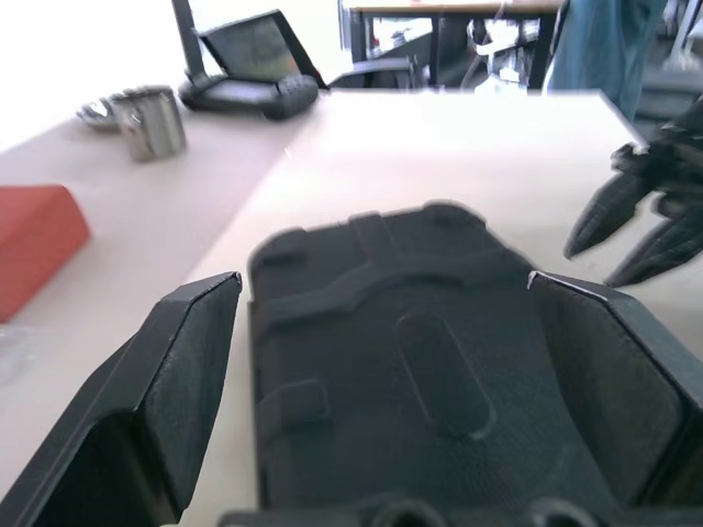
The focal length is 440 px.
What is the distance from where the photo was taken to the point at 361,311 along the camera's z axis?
225 millimetres

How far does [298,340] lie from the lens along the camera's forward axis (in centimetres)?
21.4

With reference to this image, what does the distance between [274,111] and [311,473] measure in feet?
1.676

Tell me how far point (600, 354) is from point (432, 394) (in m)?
0.122

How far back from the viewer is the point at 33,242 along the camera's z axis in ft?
0.970

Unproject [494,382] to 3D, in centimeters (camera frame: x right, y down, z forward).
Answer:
(6.5, 5.4, 19.3)

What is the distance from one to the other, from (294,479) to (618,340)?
135mm

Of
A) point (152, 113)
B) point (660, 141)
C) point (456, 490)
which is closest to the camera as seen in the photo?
point (456, 490)

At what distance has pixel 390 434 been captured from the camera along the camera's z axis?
0.177 metres

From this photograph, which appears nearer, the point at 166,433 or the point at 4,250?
the point at 166,433

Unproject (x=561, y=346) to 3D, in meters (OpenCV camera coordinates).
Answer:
(0.044, 0.017, 0.088)

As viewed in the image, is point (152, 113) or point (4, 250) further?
point (152, 113)

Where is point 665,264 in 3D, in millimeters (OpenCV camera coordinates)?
(152, 0, 204)

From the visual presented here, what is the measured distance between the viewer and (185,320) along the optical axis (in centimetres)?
7.2

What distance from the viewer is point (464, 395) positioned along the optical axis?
7.40 inches

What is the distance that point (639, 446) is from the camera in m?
0.066

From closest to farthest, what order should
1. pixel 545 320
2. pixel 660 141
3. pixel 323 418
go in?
pixel 545 320 < pixel 323 418 < pixel 660 141

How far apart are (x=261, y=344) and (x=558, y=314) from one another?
6.15 inches

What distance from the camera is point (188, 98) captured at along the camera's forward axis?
0.640 metres

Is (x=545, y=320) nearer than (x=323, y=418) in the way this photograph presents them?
Yes

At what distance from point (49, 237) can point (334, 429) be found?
264 millimetres

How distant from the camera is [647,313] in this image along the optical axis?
2.86 inches
